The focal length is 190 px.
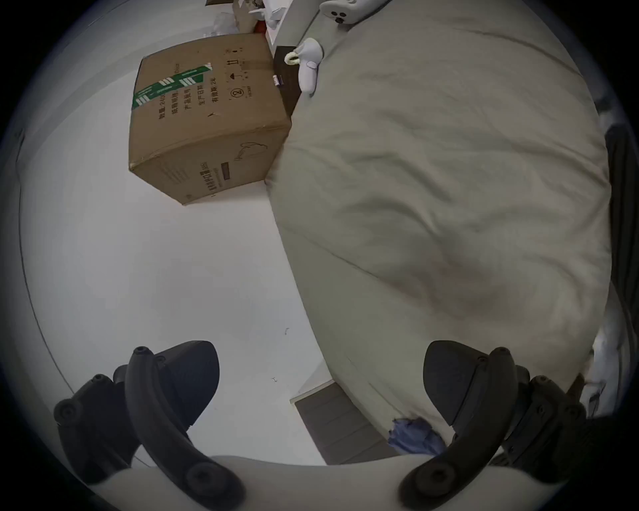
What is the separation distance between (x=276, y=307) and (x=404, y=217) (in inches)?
39.84

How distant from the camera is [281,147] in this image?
1.974 ft

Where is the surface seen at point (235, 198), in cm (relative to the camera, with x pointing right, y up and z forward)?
(-47.3, 32.2, 96.8)

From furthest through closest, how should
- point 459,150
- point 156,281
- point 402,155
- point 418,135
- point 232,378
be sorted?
point 232,378 > point 156,281 > point 402,155 > point 418,135 > point 459,150

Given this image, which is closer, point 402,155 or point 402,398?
point 402,155

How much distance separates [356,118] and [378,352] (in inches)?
20.73

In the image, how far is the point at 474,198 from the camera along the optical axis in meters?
0.150

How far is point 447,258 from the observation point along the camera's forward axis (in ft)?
0.679

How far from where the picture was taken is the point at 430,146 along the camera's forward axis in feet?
0.564

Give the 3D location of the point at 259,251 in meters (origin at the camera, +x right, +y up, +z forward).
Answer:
(-0.342, 0.028, 1.048)

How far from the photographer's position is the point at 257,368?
42.75 inches

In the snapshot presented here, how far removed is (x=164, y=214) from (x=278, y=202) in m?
0.664

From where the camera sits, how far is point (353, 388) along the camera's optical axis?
771mm

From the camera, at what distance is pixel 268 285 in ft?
3.551

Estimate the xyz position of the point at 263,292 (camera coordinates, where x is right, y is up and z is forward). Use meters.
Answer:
(-0.329, -0.215, 1.074)

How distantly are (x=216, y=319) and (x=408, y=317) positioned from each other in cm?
105.0

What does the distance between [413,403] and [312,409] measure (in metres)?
1.030

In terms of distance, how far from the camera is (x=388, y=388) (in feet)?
1.457

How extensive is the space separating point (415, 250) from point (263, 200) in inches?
37.70

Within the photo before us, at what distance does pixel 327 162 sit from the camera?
377mm

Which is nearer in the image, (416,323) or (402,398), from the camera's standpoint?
(416,323)

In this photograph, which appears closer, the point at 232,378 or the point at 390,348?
the point at 390,348

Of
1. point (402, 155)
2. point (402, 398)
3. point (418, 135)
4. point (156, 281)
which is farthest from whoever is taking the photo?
point (156, 281)
